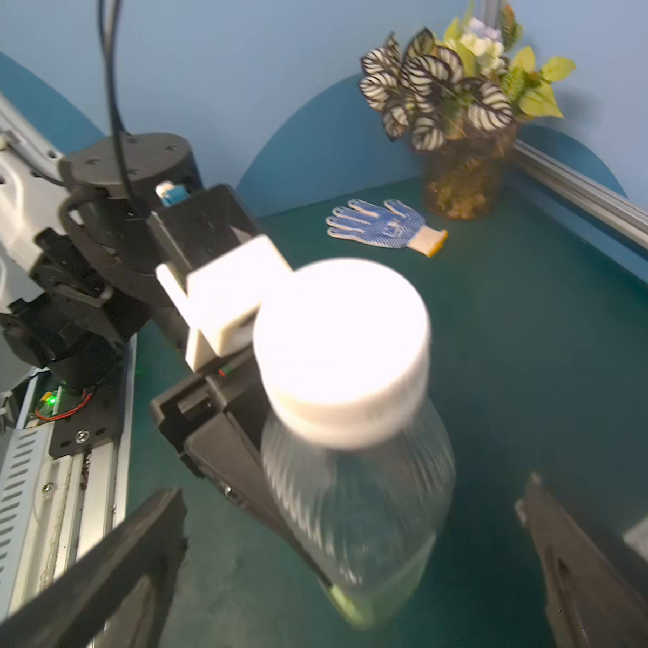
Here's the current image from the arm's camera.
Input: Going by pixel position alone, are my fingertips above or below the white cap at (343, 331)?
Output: Below.
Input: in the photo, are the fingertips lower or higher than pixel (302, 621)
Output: Higher.
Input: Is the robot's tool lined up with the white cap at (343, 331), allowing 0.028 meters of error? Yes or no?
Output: No.
